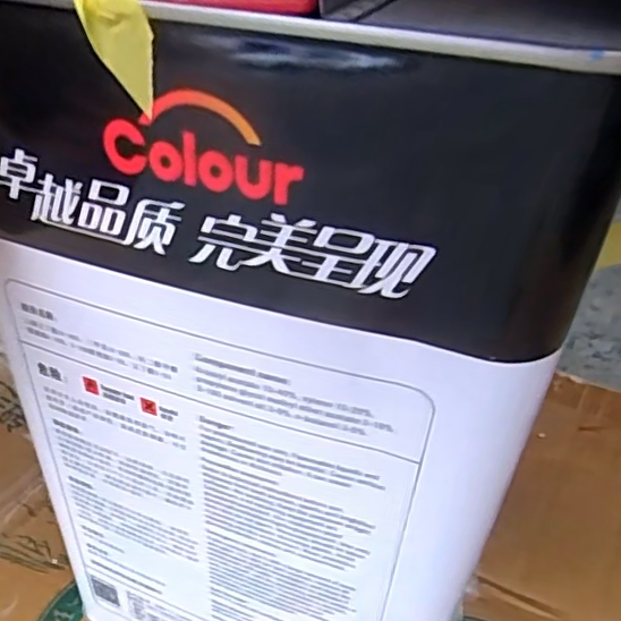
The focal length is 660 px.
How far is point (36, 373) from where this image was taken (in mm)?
201

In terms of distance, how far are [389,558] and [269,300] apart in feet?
0.27

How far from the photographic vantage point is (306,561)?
0.637 ft

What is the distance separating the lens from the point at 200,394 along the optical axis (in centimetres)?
17.6

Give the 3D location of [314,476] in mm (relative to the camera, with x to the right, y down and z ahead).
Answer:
(1, 47, 176)

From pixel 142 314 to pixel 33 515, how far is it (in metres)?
0.23

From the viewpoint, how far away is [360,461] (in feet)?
0.55

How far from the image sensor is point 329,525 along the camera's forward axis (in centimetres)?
18.3

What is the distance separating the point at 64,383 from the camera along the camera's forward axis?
7.82 inches

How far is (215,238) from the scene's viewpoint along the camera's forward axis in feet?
0.50

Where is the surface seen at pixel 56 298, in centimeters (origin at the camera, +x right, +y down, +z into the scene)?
(-7.0, -0.2, 18.0)

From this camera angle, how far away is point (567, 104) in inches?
4.85

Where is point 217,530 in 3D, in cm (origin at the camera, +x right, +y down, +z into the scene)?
(-3.1, 7.3, 20.3)

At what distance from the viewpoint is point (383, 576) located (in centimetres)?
18.5
